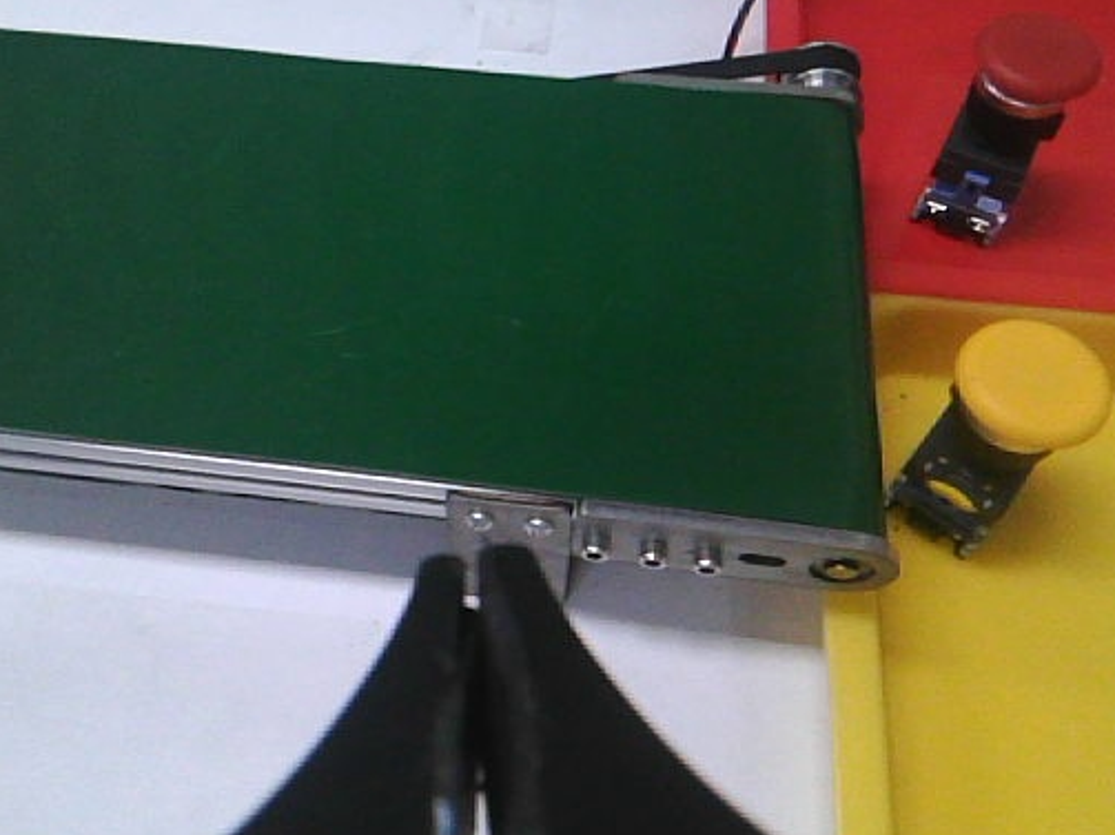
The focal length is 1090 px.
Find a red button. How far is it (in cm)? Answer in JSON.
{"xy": [1038, 60], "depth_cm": 34.8}
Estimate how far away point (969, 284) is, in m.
0.359
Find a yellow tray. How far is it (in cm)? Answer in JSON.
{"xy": [1009, 681], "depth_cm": 31.9}
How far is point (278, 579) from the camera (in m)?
0.344
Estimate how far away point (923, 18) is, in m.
0.471
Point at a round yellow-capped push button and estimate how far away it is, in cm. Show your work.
Position in the image: (1034, 388)
Edges: (956, 386), (1109, 386)
Size in pixels = 1109 - 956 = 153 px
Actual size: about 3.8 cm
Depth = focal length * actual size / size in pixels = 1090 * 3.8 / 153 = 27.1 cm
